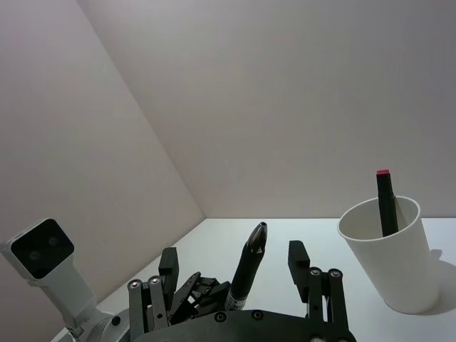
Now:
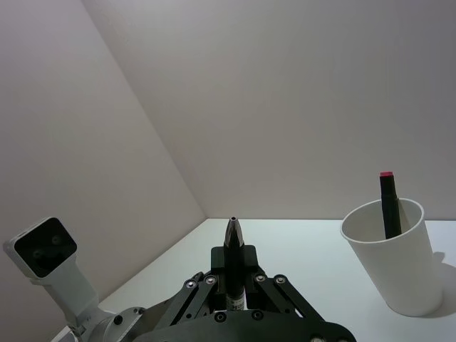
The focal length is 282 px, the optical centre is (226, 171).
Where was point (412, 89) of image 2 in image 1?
[408, 87]
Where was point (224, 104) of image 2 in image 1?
[221, 104]
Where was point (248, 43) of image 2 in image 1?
[244, 42]
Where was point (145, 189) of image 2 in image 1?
[144, 190]
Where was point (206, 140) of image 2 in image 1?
[204, 140]
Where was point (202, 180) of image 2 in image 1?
[201, 180]
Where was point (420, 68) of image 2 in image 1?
[415, 66]
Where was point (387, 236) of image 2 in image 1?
[384, 234]
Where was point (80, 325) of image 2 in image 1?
[78, 327]
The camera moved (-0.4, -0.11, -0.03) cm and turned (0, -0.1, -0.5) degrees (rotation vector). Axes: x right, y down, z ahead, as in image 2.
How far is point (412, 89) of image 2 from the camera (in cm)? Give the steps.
In image 1: (408, 87)
Lens distortion: small
With the camera's turn undone = (408, 87) rotated by (0, 0.1, 0.5) degrees = (409, 89)
Disparity in x = 409 - 412 = -3 px, too small to triangulate
Depth by eye: about 36.3 cm
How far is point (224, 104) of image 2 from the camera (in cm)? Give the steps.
In image 1: (221, 104)
Lens distortion: small
With the camera's turn undone = (221, 104) rotated by (0, 0.1, 0.5) degrees = (222, 104)
Disparity in x = 222 - 224 = -2 px, too small to triangulate
Depth by eye: about 62.8 cm
